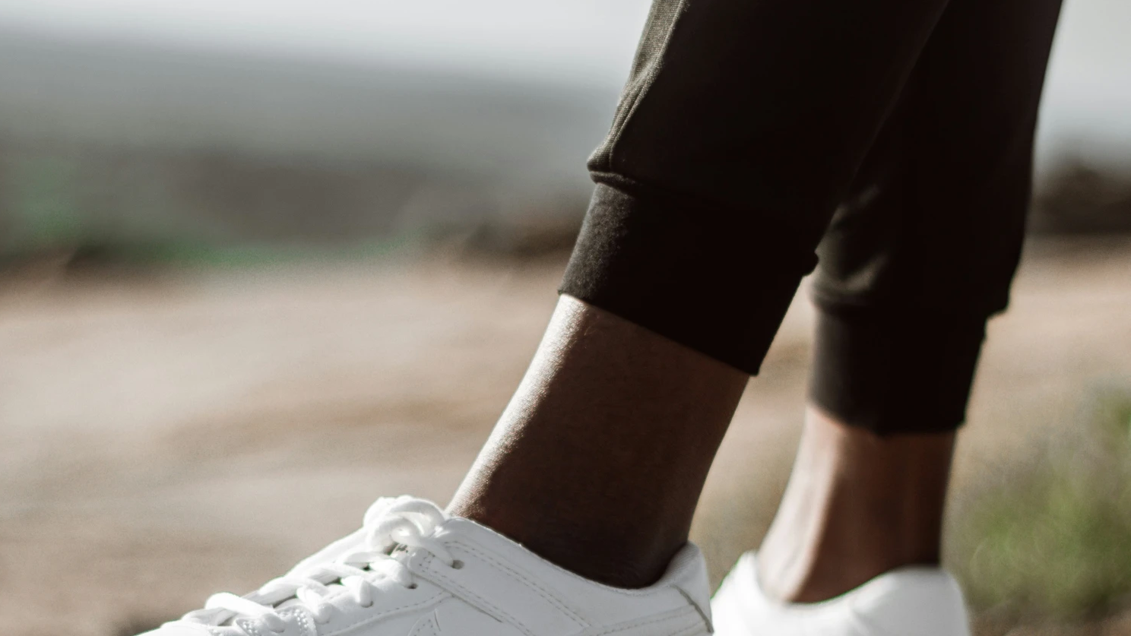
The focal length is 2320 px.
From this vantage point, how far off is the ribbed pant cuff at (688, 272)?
Approximately 85.4 cm

